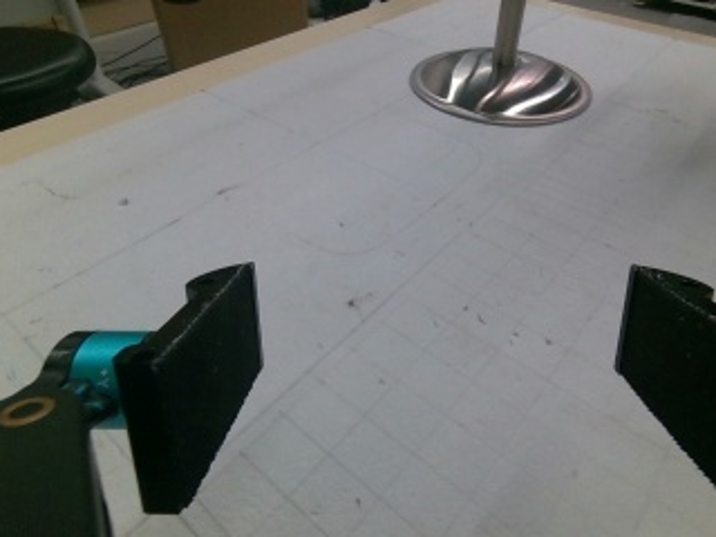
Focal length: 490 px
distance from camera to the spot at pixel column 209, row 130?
Close to 14.0 inches.
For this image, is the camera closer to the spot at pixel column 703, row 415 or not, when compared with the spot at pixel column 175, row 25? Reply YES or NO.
YES
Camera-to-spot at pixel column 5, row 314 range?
Depth: 8.8 inches.
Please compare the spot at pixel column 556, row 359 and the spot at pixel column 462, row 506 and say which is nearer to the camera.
I'd say the spot at pixel column 462, row 506.
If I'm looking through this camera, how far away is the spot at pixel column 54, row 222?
The spot at pixel column 54, row 222 sits about 10.8 inches away.
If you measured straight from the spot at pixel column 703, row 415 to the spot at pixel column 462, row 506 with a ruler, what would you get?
Looks like 4.0 inches.
